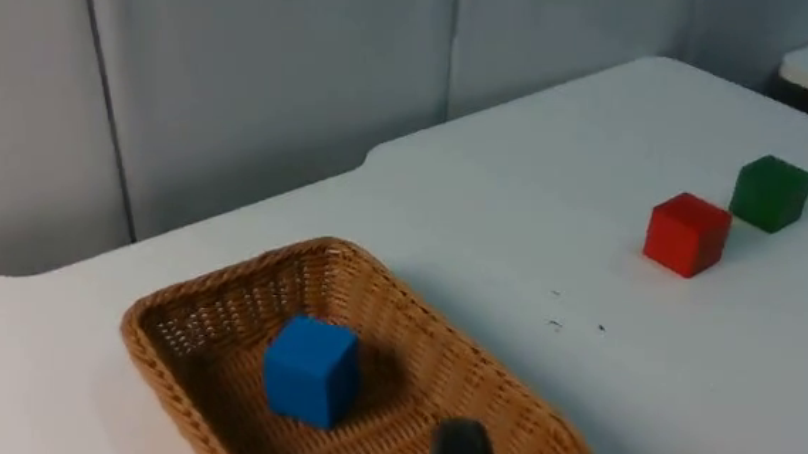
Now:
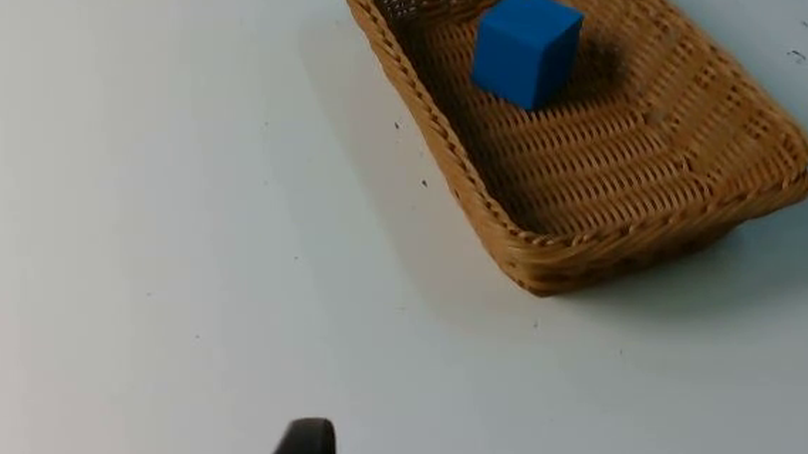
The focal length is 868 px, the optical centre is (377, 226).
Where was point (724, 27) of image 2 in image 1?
[488, 308]
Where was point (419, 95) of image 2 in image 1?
[213, 451]
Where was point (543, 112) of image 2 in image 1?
[341, 429]
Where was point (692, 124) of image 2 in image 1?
[475, 420]
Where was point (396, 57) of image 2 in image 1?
[186, 412]
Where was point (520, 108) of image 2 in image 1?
[318, 429]
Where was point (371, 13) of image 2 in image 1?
[156, 368]
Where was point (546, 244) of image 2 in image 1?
out of view
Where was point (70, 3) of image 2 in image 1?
out of view
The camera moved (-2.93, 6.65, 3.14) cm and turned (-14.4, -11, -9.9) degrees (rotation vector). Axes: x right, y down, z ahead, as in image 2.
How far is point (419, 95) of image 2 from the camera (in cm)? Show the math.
In image 1: (213, 451)
Lens distortion: small
With the camera's turn undone = (213, 451) rotated by (14.4, 11, 9.9) degrees = (368, 211)
Parallax in y = 211 - 95 = 116 px
Pixels from centre = 211 - 226 = -15 px
Depth = (focal length * move down - pixels from centre * move ahead) / parallax = (868 * 6.65 - (-15) * 3.14) / 116 = (5772.2 - (-47.1)) / 116 = 5819.3 / 116 = 50.2 cm
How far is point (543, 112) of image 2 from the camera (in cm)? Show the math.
In image 1: (341, 429)
Lens distortion: small
With the camera's turn undone = (341, 429) rotated by (14.4, 11, 9.9) degrees = (492, 214)
Parallax in y = 214 - 112 = 102 px
Pixels from centre = 214 - 226 = -12 px
Depth = (focal length * move down - pixels from centre * move ahead) / parallax = (868 * 6.65 - (-12) * 3.14) / 102 = (5772.2 - (-37.68)) / 102 = 5809.88 / 102 = 57.0 cm
